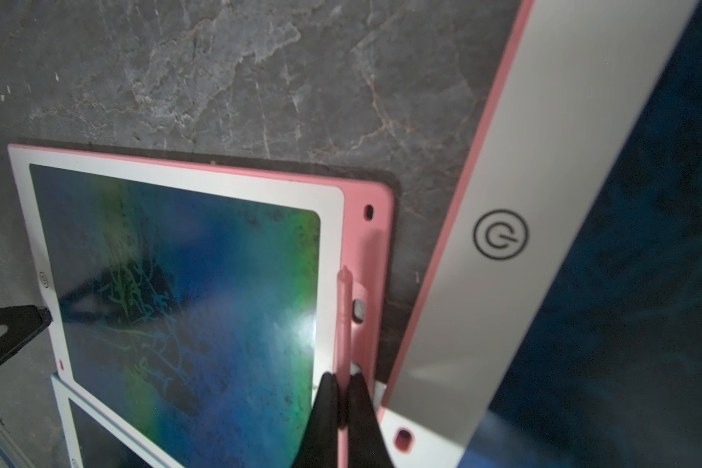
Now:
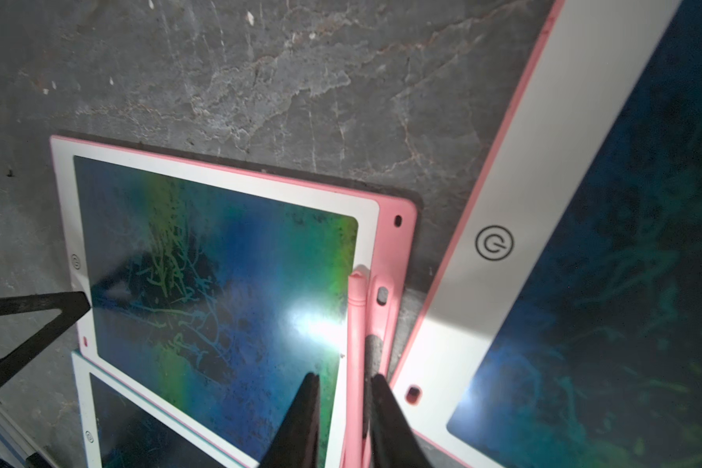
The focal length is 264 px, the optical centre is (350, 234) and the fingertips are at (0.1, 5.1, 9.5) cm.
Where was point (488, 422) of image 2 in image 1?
out of view
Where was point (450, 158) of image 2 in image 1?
[432, 121]
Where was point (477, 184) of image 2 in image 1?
[471, 155]
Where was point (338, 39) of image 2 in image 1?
out of view
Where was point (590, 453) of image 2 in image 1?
out of view
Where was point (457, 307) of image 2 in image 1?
[454, 325]
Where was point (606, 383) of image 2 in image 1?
[681, 438]
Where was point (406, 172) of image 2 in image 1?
[378, 147]
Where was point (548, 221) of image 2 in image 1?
[579, 198]
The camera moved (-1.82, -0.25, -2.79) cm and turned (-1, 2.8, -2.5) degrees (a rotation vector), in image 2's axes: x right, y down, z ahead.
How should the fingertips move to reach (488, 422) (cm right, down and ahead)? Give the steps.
Same point in image 1: out of view, so can't triangulate
Estimated depth ~ 11.5 cm
Right of the camera ~ 6.0 cm
Down from the camera ~ 7.6 cm
From the fingertips = (right, down, depth) - fingertips = (6.0, 7.6, 11.5) - (0.1, 5.1, 9.5) = (5.9, 2.5, 2.0) cm
Between the fingers? no
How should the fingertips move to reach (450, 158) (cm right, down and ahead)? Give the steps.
Same point in image 1: (432, 121)
Lens distortion: small
With the camera's turn undone = (432, 121) rotated by (1, -2.8, 2.5) degrees = (423, 121)
Disparity in y = 121 - 158 = -37 px
Pixels from centre = 121 - 234 = -113 px
Depth = (focal length * move down - pixels from centre * move ahead) / disparity = (264 * (-0.25) - (-113) * (-2.79)) / (-37) = (-66 - 315.27) / (-37) = -381.27 / (-37) = 10.3 cm
Right of the camera ~ 3.9 cm
Down from the camera ~ -2.8 cm
From the fingertips = (right, down, depth) - fingertips = (3.9, -2.8, 10.3) - (0.1, 5.1, 9.5) = (3.8, -7.9, 0.8) cm
Between the fingers? no
